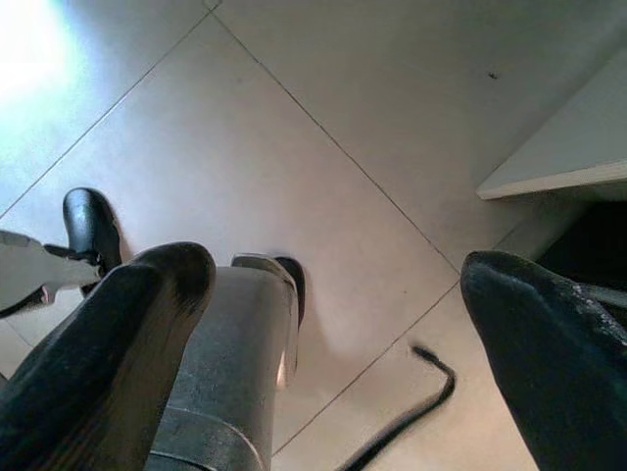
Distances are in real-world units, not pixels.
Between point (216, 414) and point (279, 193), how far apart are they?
1.690 feet

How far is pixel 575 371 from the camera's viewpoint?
0.204 ft

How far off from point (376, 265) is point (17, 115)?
59.8 centimetres

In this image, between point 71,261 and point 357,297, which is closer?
point 71,261

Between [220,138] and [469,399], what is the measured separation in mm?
585

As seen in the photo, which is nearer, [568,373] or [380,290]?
[568,373]

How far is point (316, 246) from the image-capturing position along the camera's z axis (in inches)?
24.90

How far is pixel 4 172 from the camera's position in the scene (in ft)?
1.984

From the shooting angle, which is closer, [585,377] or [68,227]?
[585,377]

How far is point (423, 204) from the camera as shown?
24.76 inches

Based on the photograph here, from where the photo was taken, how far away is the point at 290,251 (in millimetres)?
636

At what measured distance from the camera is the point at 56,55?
0.599 meters

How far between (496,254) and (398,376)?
0.611m

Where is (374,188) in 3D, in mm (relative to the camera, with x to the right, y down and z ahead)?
(96, -66, 628)

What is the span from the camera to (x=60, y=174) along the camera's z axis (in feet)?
2.065

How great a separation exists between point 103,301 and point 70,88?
0.671 meters

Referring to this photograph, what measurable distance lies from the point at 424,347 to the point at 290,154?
0.379 meters

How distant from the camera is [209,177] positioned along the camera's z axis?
627 mm

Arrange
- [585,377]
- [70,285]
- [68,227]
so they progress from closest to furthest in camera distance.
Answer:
1. [585,377]
2. [70,285]
3. [68,227]

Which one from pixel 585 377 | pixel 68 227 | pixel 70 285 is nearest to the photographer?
pixel 585 377

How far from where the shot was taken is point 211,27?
0.603m

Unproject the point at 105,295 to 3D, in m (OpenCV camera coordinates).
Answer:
(-0.035, 0.011, 0.067)

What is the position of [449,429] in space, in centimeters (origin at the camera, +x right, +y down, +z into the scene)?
(22.4, 32.8, 65.5)
